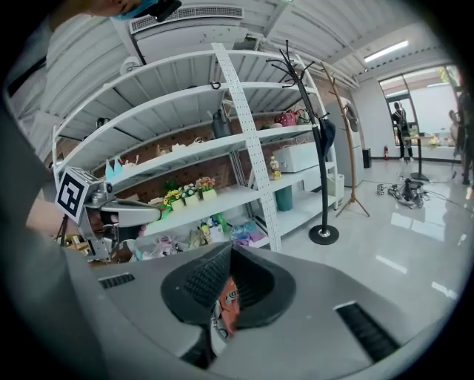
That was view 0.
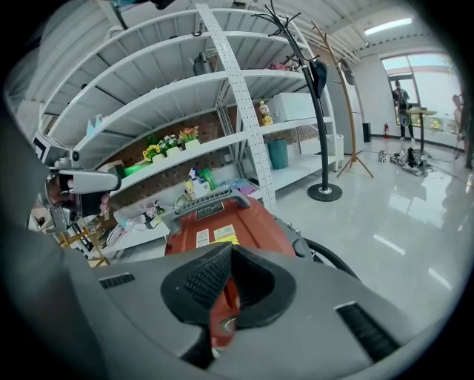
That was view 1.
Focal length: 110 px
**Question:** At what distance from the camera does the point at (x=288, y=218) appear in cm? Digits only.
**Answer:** 71.1

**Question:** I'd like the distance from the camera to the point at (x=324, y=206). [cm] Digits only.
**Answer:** 67.0

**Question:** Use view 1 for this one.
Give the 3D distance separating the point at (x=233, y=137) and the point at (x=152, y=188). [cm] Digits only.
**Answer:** 115.9

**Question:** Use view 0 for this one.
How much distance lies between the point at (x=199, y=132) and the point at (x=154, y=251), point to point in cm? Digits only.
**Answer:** 143.8

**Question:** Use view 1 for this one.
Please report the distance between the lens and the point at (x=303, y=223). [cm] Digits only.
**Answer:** 62.2

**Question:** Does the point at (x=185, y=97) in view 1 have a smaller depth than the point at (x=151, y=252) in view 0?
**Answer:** Yes.

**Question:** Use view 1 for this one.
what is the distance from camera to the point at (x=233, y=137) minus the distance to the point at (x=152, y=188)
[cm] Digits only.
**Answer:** -52.4

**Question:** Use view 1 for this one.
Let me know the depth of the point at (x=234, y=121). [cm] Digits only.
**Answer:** 120.1

